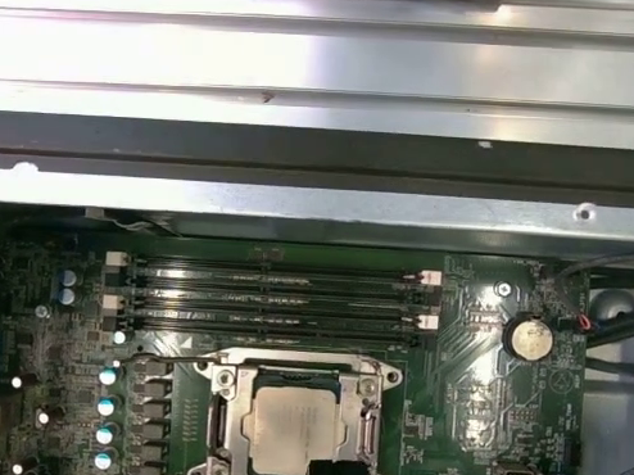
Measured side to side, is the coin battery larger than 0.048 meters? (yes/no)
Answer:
No
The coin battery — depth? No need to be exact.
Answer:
0.25 meters
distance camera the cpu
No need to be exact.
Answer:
0.25 meters
